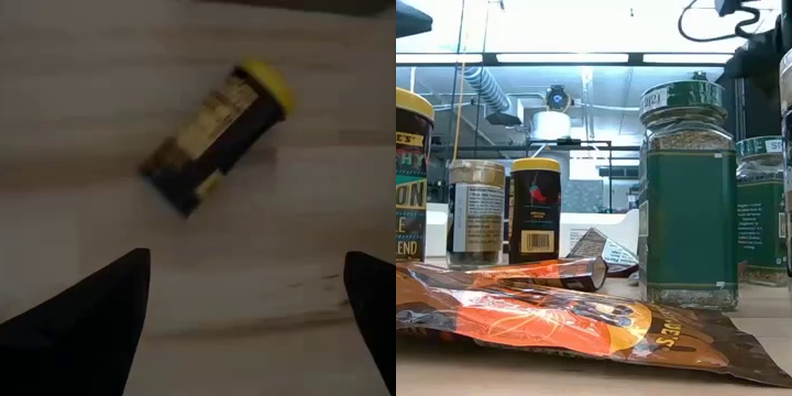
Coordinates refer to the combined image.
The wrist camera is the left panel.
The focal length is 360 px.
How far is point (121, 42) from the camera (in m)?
0.261
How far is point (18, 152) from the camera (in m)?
0.259
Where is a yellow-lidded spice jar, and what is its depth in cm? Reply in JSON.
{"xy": [215, 139], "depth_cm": 23.0}
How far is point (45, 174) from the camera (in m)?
0.262
